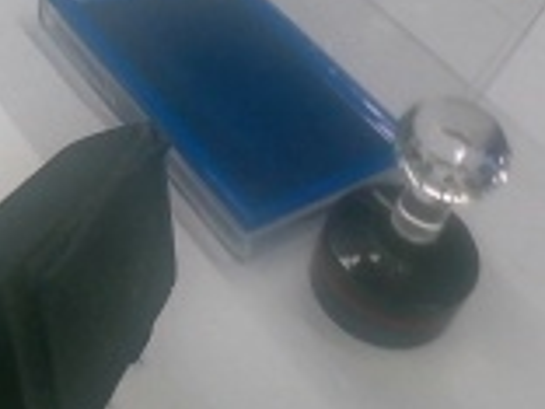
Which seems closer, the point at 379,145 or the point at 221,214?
the point at 221,214

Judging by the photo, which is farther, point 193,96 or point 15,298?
point 193,96

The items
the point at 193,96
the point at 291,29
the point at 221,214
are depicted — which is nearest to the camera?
the point at 221,214

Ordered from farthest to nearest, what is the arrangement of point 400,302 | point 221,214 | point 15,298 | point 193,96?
1. point 193,96
2. point 221,214
3. point 400,302
4. point 15,298

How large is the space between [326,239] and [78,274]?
169mm

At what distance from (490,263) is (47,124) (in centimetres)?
16.6

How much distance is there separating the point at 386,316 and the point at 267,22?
0.150 meters

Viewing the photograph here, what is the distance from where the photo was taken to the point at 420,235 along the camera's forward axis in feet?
0.754

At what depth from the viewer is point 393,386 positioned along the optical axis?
23.3 centimetres

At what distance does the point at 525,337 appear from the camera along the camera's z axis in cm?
25.6

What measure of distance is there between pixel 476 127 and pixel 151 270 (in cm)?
13.8

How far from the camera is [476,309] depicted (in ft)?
0.854

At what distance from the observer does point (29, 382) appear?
2.76 inches

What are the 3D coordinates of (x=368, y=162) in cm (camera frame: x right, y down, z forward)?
(3.6, -1.5, 27.8)

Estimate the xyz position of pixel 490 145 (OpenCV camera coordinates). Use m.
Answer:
(0.061, -0.016, 0.207)

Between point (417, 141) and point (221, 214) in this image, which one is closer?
point (417, 141)

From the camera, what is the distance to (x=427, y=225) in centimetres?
22.6

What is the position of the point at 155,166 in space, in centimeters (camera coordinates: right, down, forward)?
(-1.3, -0.5, 9.2)

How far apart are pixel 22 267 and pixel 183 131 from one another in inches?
7.97

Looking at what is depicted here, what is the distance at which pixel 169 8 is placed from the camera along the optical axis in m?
0.314

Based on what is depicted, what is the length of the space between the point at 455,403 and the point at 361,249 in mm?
55

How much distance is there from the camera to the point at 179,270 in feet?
0.808

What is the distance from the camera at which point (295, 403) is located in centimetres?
22.3
